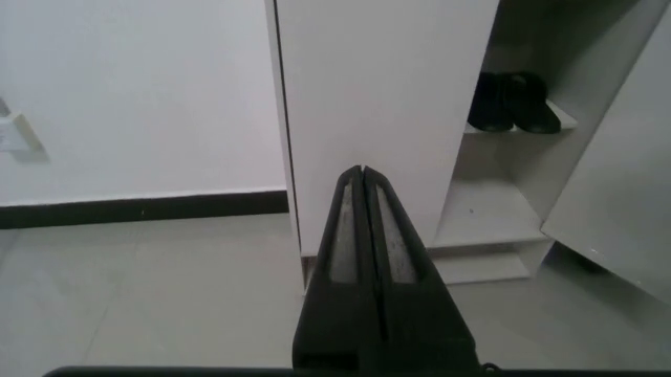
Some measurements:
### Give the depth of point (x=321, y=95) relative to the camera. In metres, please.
0.418 metres.

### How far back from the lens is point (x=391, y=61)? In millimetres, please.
403 millimetres.

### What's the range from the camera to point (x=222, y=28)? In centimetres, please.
61.2 centimetres.

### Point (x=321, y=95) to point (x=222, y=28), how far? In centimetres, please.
32.0 centimetres.

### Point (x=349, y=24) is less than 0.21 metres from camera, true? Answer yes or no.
No.

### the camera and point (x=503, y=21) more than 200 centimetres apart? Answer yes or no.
No.

